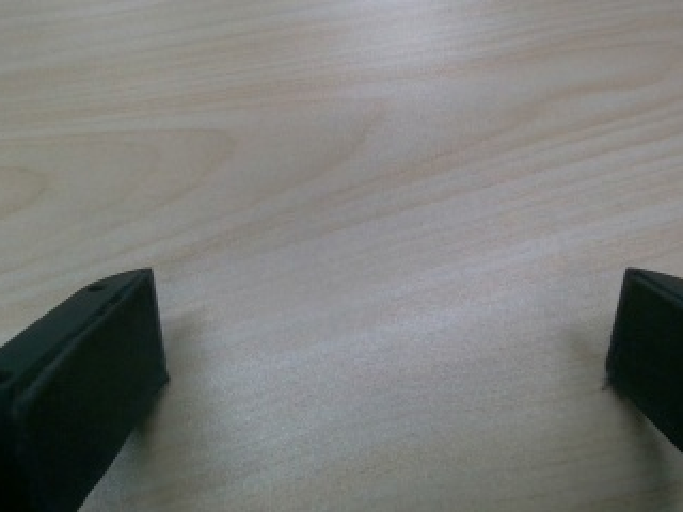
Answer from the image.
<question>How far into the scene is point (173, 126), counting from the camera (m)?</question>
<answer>Approximately 0.128 metres.</answer>
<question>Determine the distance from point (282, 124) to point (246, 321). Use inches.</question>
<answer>Roughly 2.2 inches in a straight line.</answer>
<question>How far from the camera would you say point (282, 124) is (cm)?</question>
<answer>Estimated at 12.8 centimetres.</answer>
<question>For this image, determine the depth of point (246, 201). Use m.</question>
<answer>About 0.117 metres from the camera.</answer>
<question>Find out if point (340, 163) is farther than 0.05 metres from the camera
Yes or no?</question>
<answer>Yes</answer>
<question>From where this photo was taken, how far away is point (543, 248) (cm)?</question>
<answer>Somewhere near 11.1 centimetres.</answer>
